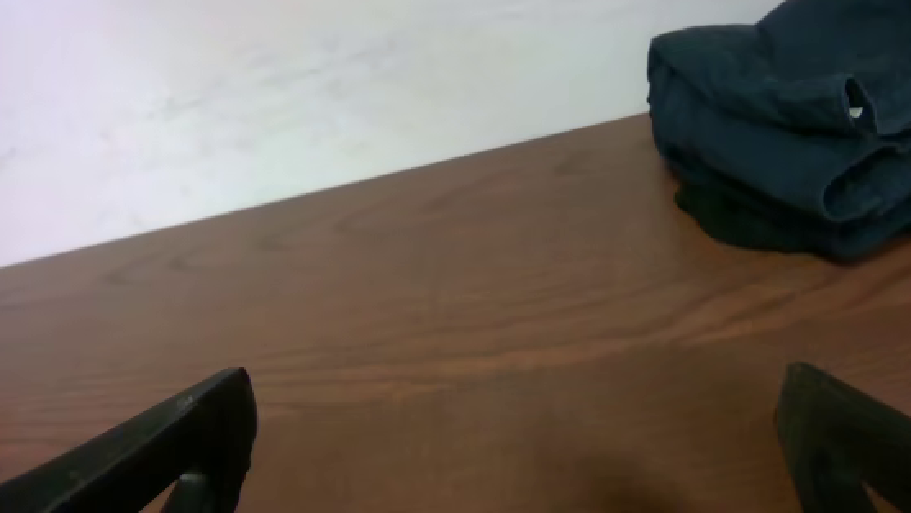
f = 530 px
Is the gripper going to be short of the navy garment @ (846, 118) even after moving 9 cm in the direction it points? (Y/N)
Y.

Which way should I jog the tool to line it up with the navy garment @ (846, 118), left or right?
Right.

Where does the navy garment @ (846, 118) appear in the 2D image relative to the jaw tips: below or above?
Above.

